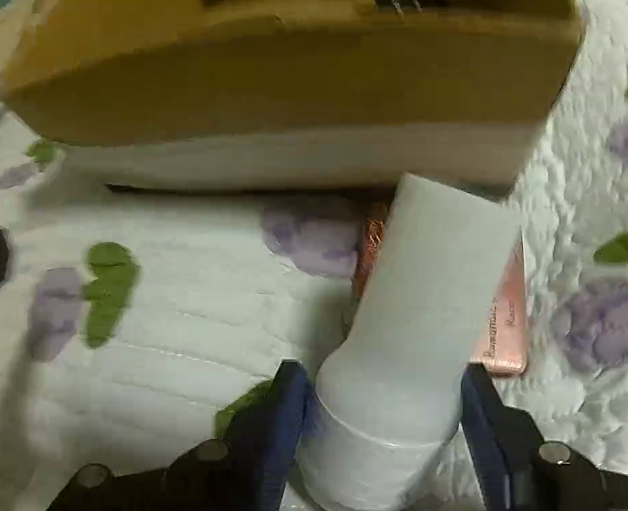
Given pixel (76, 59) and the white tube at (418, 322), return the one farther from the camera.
pixel (76, 59)

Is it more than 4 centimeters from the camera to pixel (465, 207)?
yes

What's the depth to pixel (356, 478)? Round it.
approximately 10 centimeters

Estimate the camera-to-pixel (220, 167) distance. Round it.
approximately 17 centimeters

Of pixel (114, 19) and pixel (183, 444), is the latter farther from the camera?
no

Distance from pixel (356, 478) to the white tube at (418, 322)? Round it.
approximately 5 centimeters

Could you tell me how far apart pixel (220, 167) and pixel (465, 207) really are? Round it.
approximately 11 centimeters

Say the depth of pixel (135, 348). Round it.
approximately 15 centimeters

